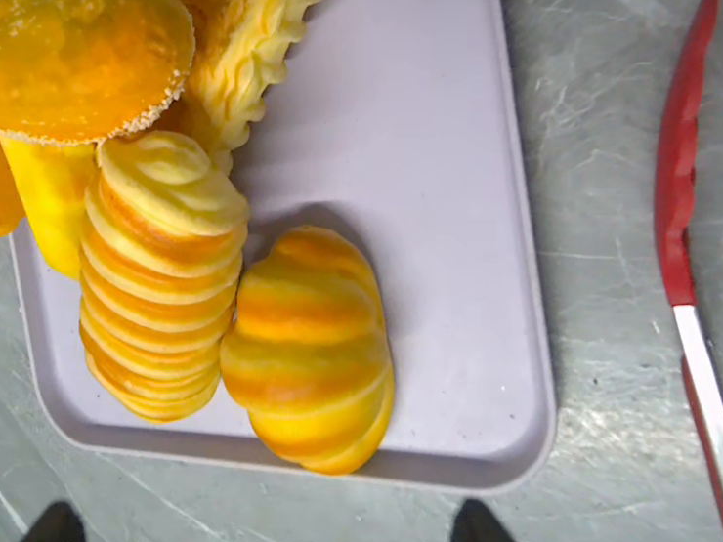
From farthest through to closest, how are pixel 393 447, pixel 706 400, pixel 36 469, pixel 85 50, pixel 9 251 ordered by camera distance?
1. pixel 36 469
2. pixel 9 251
3. pixel 393 447
4. pixel 706 400
5. pixel 85 50

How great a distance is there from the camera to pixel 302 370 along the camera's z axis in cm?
24.5

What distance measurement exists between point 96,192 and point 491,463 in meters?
0.18

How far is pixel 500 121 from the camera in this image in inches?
9.64

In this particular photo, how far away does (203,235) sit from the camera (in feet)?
0.71

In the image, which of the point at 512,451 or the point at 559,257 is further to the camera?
the point at 512,451

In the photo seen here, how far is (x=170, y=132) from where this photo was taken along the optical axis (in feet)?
0.73

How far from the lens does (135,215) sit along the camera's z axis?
21.5 centimetres

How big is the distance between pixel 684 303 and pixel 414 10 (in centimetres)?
12.7

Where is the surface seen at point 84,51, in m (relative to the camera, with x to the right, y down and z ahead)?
(-0.088, -0.065, 0.191)

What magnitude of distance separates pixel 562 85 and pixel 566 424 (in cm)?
11.6

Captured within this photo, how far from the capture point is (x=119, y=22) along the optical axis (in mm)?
190

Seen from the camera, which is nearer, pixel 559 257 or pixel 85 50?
pixel 85 50

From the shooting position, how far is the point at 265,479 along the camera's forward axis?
1.061ft

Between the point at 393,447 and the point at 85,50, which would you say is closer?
the point at 85,50

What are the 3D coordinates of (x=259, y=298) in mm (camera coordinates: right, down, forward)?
(-40, 9, 253)

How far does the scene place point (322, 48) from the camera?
0.26 m

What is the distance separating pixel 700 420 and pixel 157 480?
24.6 cm

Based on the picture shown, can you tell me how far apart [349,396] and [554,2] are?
14.9cm

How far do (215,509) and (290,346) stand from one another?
0.433 ft

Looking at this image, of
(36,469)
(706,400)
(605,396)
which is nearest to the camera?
(706,400)

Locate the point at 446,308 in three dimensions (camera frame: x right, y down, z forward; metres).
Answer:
(0.031, 0.011, 0.269)

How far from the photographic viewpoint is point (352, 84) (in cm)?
25.9
